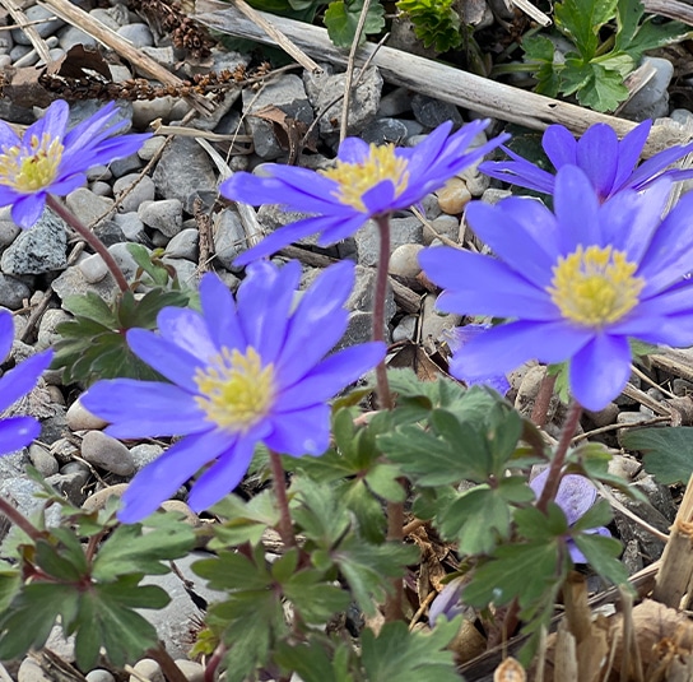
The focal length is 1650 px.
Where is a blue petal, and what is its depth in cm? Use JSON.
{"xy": [316, 323], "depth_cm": 19.7}
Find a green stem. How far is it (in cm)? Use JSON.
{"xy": [559, 457], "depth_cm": 20.3}
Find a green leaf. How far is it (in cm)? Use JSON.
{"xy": [143, 548], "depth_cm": 20.6}
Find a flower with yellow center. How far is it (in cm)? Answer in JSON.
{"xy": [235, 381], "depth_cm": 19.9}
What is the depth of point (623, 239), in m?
0.207
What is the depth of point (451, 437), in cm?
20.1
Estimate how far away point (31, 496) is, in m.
0.294
